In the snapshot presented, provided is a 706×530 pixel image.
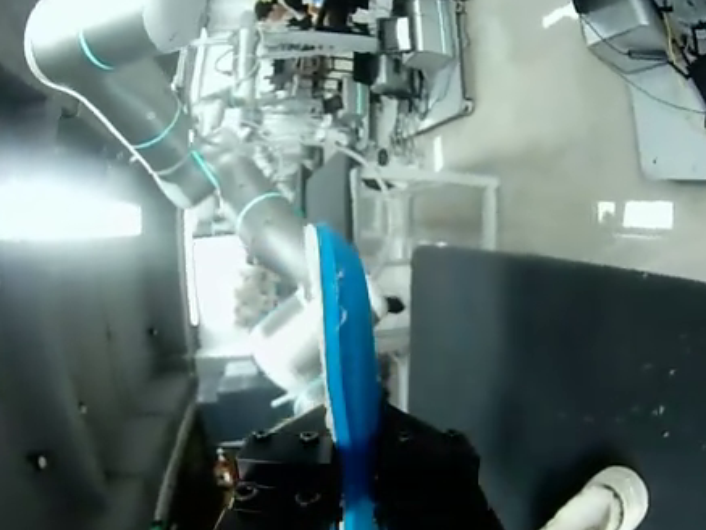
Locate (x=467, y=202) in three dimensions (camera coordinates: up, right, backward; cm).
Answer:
(33.2, 60.4, -171.8)

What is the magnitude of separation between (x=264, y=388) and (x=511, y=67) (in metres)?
2.046

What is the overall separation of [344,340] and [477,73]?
1.822 meters

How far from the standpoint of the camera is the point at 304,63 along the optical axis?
3.334 meters

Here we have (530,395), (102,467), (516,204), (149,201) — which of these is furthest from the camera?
(149,201)

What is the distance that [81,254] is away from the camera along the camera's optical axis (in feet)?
8.683

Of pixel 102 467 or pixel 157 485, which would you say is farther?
pixel 157 485

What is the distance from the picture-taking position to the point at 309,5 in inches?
68.49

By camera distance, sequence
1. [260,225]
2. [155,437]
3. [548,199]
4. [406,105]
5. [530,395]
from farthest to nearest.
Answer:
1. [155,437]
2. [406,105]
3. [548,199]
4. [260,225]
5. [530,395]

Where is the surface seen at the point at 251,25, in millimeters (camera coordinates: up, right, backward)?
(1175, -494, -1311)

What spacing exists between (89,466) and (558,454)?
3704mm

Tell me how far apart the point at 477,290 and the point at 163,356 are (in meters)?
5.595

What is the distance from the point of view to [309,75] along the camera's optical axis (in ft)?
11.452

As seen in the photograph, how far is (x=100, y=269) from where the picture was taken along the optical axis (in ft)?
10.084

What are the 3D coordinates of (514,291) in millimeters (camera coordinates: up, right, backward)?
(-32, 206, -402)

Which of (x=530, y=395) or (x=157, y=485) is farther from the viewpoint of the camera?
(x=157, y=485)

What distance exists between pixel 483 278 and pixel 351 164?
0.890m

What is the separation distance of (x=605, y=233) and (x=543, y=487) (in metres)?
0.921

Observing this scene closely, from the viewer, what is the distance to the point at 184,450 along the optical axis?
4.029 meters

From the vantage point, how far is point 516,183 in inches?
52.55

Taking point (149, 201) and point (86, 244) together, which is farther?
point (149, 201)

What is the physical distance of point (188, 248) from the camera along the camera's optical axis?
468.1 centimetres

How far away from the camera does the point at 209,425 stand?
66.65 inches
